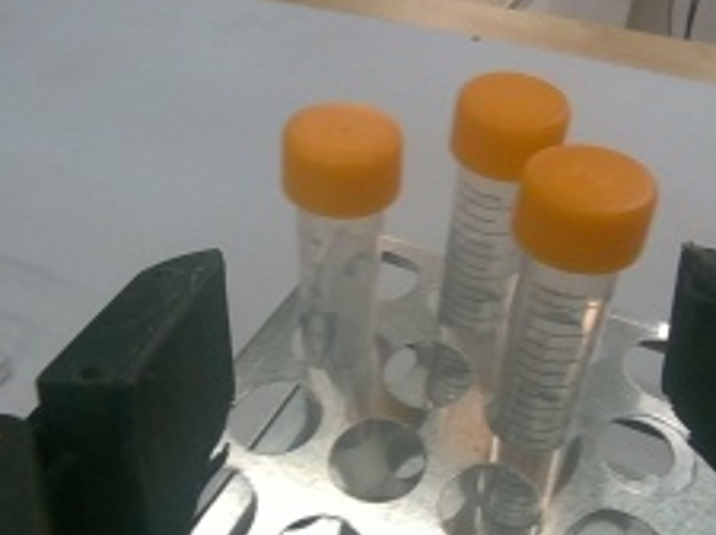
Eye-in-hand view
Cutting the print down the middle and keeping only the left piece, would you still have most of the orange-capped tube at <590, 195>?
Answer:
no
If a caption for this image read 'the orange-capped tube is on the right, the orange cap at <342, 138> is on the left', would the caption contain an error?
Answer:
no
